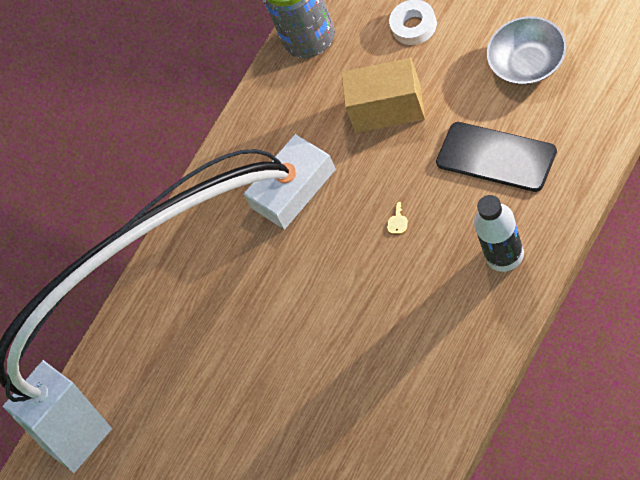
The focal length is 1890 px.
Question: Tell me the distance between the spot at pixel column 88, row 241 and the phone near column 496, row 156.
1) 3 feet
2) 1 foot
3) 2 feet
4) 5 feet
Answer: 4

Question: Tell me how far into the scene the bottle near column 498, row 234 sits, measured from the camera.
1) 58 feet
2) 15 feet
3) 30 feet
4) 8 feet
Answer: 4

Question: Find the distance between the bowl near column 526, row 50 and the camera.
1) 9 feet
2) 14 feet
Answer: 1

Question: Estimate the distance between the camera and the spot at pixel column 571, row 441.
1) 11 feet
2) 3 feet
3) 1 foot
4) 5 feet
Answer: 1

Question: If I'm looking through this camera, how far away is the spot at pixel column 509, row 465?
1) 2 feet
2) 3 feet
3) 11 feet
4) 6 feet
Answer: 3

